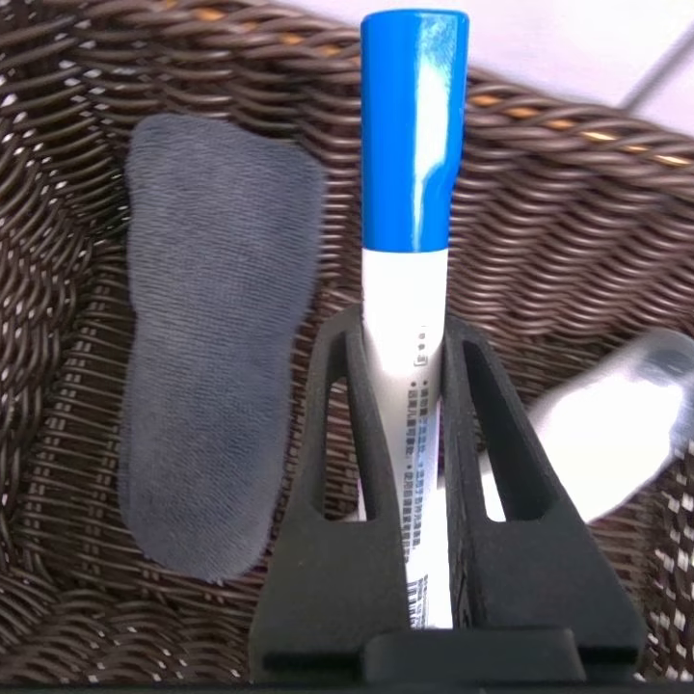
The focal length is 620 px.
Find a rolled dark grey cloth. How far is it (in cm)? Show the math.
Pixel: (212, 338)
Endpoints: (197, 578), (228, 124)
Span in the image = √((228 − 197)² + (578 − 124)²) = 455 px
Real span ≈ 12.7 cm
Depth = focal length × real span / span in the image = 620 × 12.7 / 455 = 17.3 cm
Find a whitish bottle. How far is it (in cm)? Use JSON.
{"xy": [622, 424], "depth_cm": 21.4}
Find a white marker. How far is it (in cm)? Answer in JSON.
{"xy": [407, 327], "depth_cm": 11.4}
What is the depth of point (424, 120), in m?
0.100
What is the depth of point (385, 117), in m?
0.101
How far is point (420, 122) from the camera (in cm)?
10.0
